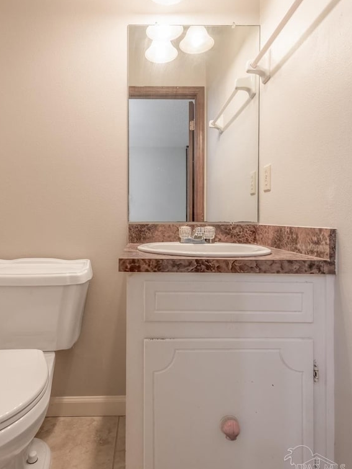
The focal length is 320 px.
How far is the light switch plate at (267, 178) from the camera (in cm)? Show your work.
Opposite edges: (267, 165), (266, 192)
True span: about 11.9 cm
Span in the image = sqrt((267 - 266)^2 + (192 - 165)^2) = 27 px
Depth = focal length * true span / span in the image = 320 * 11.9 / 27 = 141.0 cm
